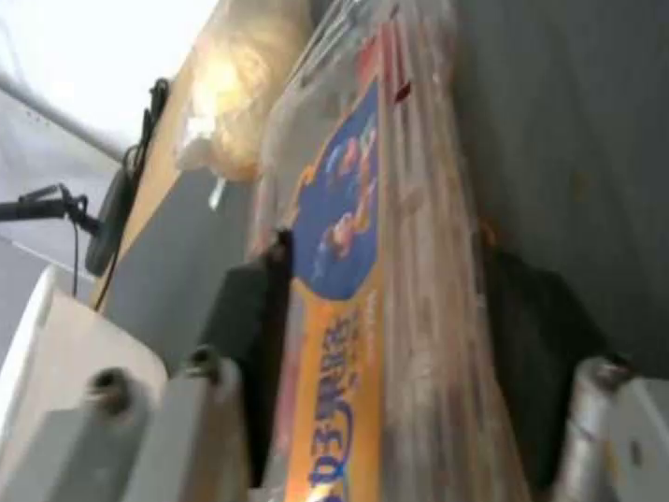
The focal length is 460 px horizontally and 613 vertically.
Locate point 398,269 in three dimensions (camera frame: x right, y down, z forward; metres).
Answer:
(0.019, 0.004, 0.132)

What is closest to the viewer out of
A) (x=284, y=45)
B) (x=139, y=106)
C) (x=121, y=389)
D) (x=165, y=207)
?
(x=121, y=389)

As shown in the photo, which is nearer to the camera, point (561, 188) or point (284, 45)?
point (561, 188)

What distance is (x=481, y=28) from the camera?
0.607 ft

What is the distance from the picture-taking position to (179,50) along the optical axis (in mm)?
752

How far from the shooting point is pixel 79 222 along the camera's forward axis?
78.5 cm

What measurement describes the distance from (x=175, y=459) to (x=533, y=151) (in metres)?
0.129

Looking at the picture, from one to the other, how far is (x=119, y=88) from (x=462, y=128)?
0.804 m

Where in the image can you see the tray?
[381,308]

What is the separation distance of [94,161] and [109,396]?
0.985 m

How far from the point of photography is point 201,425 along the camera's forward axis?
7.3cm

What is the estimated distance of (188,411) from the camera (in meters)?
0.074

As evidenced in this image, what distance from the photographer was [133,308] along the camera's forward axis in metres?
0.498

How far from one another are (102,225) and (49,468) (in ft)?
2.541

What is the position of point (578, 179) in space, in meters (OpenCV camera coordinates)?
(0.072, -0.016, 0.133)

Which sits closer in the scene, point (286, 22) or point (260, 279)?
point (260, 279)

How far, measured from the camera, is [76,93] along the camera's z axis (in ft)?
2.786

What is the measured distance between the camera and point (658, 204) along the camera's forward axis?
0.114m
